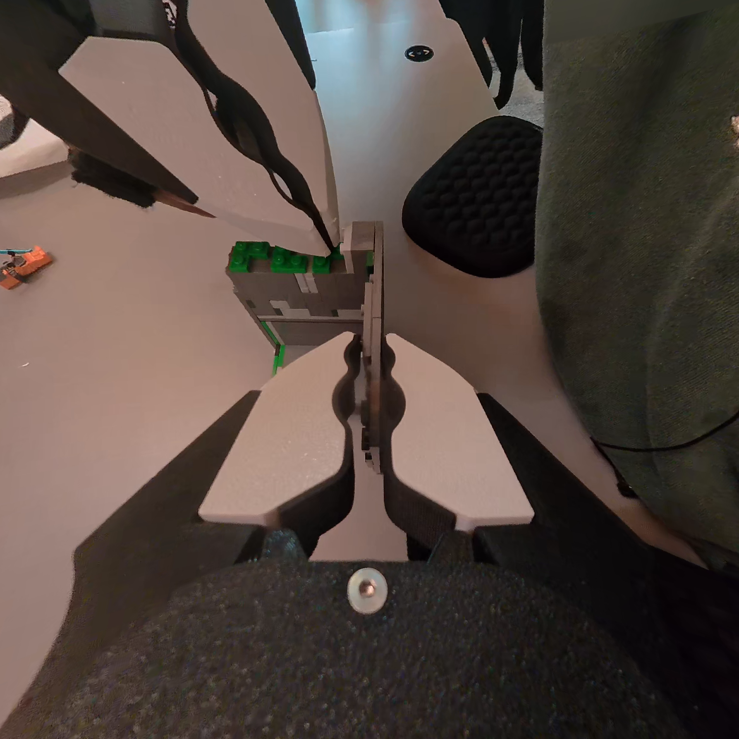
For this image, determine the depth of the black chair armrest near column 470, row 196.
A) 29cm
B) 54cm
A
Find the distance between the lego build near column 303, row 295 and the black chair armrest near column 470, row 196.
A) 21cm
B) 44cm
C) 10cm
D) 5cm
A
Tell me how far into the scene the lego build near column 303, row 295 sits, measured from the camera.
A) 17cm
B) 29cm
A
Need depth of the pale table near column 105, row 393 from the camera.
A) 10cm
B) 42cm
C) 16cm
D) 26cm
D
how far away is the spot at pixel column 148, row 531 from the camera in this shot
A) 4cm
B) 6cm
B
